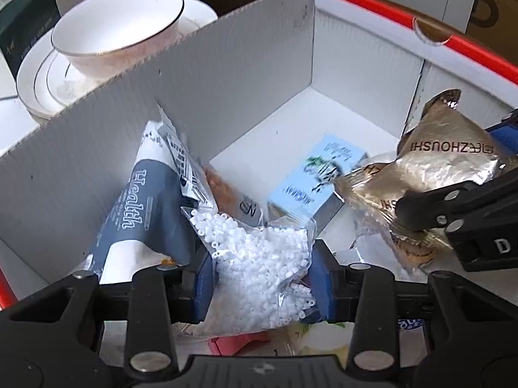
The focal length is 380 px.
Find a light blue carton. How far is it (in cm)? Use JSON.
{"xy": [305, 194], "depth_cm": 23.0}
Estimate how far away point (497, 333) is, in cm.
6.0
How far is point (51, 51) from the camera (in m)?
0.33
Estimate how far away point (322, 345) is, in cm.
16.4
